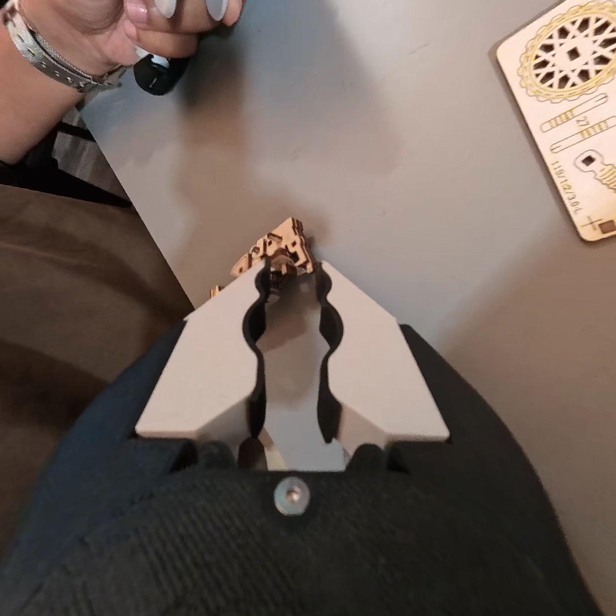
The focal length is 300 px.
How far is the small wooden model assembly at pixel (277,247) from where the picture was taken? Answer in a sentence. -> Along the camera's viewing axis, the small wooden model assembly at pixel (277,247) is 16.5 centimetres out.
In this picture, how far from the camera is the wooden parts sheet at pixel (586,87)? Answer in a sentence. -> From where the picture was taken, the wooden parts sheet at pixel (586,87) is about 11.4 centimetres away.
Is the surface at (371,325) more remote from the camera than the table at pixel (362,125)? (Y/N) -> N
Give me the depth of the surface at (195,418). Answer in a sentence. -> Seen from the camera, the surface at (195,418) lies at a depth of 6.6 centimetres.
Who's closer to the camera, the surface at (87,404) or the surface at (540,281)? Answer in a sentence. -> Checking the surface at (87,404) against the surface at (540,281), the one with less depth is the surface at (540,281).
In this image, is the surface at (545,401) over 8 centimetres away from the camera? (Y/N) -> Y
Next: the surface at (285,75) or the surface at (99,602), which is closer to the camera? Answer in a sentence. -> Of the surface at (285,75) and the surface at (99,602), the camera is closer to the surface at (99,602).
